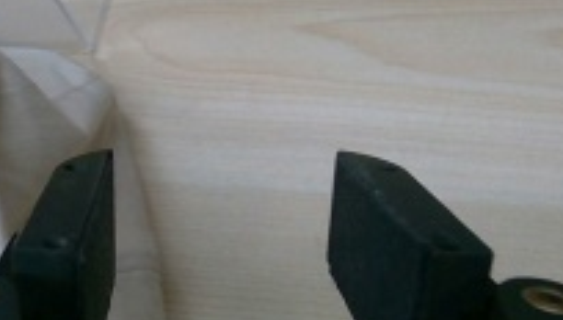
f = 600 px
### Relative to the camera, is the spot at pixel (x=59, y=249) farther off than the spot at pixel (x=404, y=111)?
No.

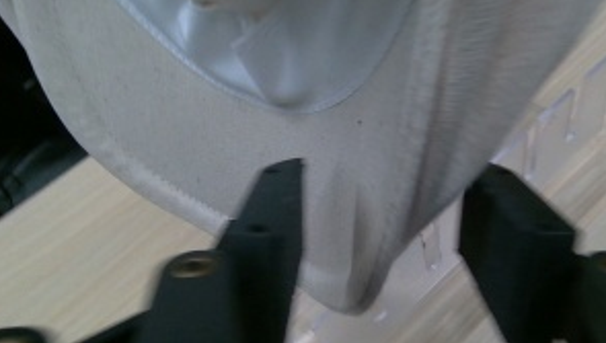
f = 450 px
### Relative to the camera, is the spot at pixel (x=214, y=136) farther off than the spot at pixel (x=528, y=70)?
Yes.

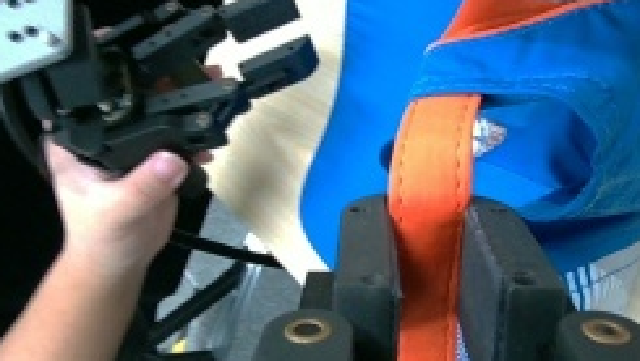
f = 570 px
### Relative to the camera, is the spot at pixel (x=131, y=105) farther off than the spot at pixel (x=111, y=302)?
No.

